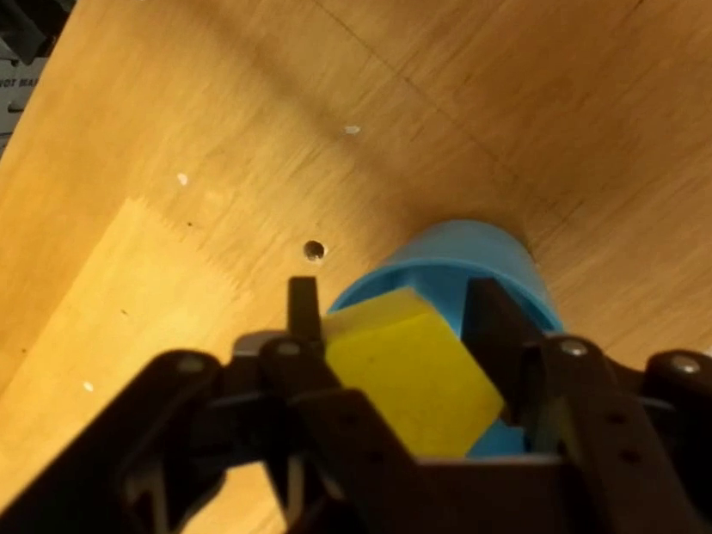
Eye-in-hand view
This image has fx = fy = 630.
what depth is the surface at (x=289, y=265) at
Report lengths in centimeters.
28.1 cm
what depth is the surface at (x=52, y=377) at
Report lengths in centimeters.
34.0 cm
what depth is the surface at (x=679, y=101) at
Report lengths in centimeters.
22.6 cm
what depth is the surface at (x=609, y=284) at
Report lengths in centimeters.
25.0 cm
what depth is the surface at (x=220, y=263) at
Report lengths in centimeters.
28.9 cm
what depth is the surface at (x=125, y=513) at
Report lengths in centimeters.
8.2 cm
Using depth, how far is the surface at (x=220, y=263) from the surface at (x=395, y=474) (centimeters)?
21.8 cm
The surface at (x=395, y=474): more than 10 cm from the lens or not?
Nope
